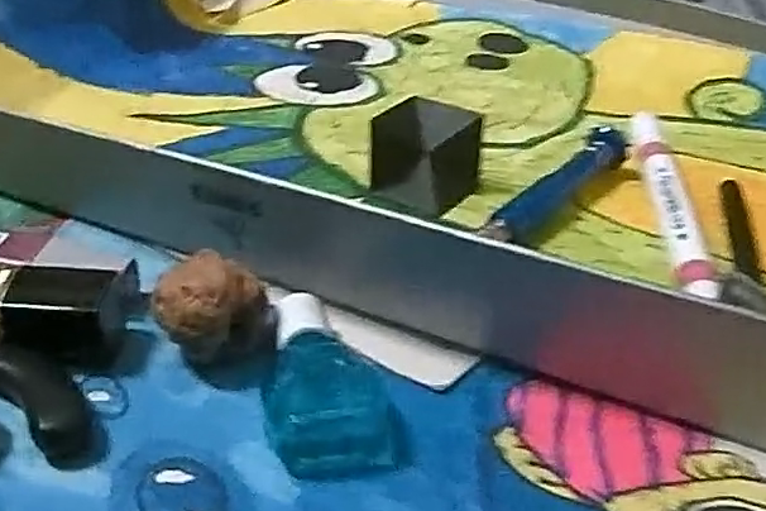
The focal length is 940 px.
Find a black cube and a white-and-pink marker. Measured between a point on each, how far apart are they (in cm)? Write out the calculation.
Black cube: pixel (421, 142), depth ≈ 30.0 cm
White-and-pink marker: pixel (652, 158), depth ≈ 30.3 cm
Difference in the image plane ≈ 8.1 cm
Depth difference = 30.3 - 30.0 = 0.3 cm
Total distance = sqrt(difference in the image plane^2 + depth difference^2) = sqrt(8.1^2 + 0.3^2) = 8.1 cm
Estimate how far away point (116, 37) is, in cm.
41.3
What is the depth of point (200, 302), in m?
0.23
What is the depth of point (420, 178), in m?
0.30
